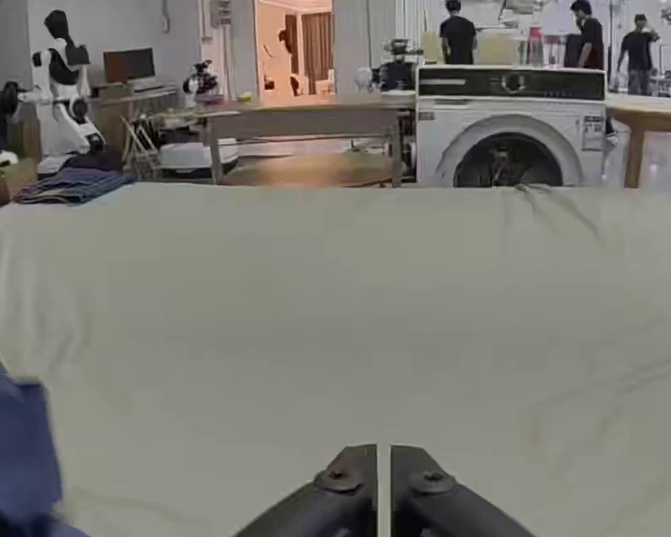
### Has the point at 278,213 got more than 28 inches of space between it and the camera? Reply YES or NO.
YES

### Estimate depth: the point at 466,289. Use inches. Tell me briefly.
The point at 466,289 sits about 23.4 inches away.

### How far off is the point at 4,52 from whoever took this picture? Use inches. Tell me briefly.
Somewhere near 164.0 inches.

